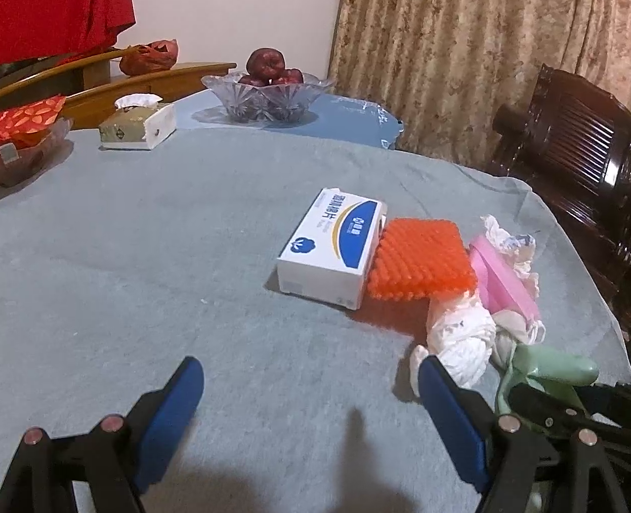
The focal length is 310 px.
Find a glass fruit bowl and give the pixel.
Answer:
(267, 92)

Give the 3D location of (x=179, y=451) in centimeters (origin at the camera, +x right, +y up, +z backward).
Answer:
(-6.7, -9.5, -12.0)

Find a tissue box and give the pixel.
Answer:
[138,122]

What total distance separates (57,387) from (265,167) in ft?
1.062

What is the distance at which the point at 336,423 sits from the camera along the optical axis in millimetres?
144

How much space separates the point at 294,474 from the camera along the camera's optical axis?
121 millimetres

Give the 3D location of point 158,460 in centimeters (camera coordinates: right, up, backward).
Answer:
(-4.4, -5.6, -6.4)

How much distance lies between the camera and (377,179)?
370 mm

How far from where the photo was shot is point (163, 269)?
21.9cm

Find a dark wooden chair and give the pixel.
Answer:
(578, 161)

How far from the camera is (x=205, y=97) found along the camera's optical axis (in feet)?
2.577

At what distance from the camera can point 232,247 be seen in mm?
248

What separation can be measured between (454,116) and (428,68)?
38.6 centimetres

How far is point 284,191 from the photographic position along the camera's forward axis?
13.04 inches

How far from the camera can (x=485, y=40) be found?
1.435m

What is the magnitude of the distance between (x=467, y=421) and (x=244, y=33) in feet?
7.009

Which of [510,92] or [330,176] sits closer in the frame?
[330,176]

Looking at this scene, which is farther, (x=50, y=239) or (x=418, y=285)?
(x=50, y=239)

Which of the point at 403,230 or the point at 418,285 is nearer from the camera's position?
the point at 418,285

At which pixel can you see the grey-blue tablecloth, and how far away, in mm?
[107, 272], 210 mm

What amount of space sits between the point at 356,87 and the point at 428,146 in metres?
0.735
